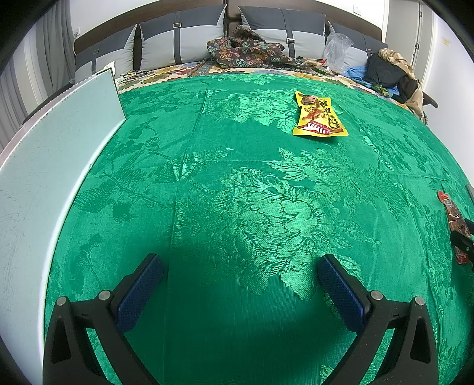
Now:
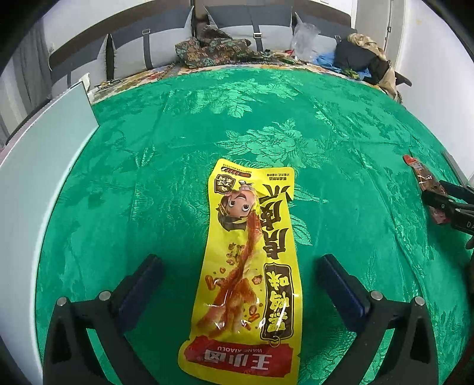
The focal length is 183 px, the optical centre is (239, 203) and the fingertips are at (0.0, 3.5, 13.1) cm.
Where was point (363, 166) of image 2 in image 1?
[407, 203]
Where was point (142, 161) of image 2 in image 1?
[182, 172]
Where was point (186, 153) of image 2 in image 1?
[236, 170]
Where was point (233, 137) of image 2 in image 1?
[287, 158]
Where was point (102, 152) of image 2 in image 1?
[130, 152]
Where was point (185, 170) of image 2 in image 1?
[237, 192]
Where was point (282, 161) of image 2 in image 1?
[339, 194]
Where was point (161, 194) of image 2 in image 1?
[210, 220]
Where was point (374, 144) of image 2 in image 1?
[414, 178]
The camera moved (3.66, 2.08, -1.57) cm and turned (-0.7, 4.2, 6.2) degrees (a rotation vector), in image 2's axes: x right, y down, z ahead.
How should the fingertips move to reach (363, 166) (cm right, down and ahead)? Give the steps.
In image 1: (407, 203)
Lens distortion: too large to triangulate
Depth ≈ 16.7 cm
Right of the camera ≈ 14.0 cm
Down from the camera ≈ -4.2 cm
From the fingertips = (right, down, depth) - fingertips = (14.0, -4.2, 16.7) - (0.0, 3.5, 13.1) = (14.0, -7.7, 3.6) cm
Would the fingertips close on that exact spot? no
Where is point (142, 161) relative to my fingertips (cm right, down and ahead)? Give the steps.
In image 1: (182, 172)
Lens distortion: too large to triangulate
Depth ≈ 17.2 cm
Right of the camera ≈ -10.3 cm
Down from the camera ≈ -4.5 cm
From the fingertips = (right, down, depth) - fingertips = (-10.3, -4.5, 17.2) - (0.0, 3.5, 13.1) = (-10.3, -8.0, 4.1) cm
Would the fingertips close on that exact spot? no
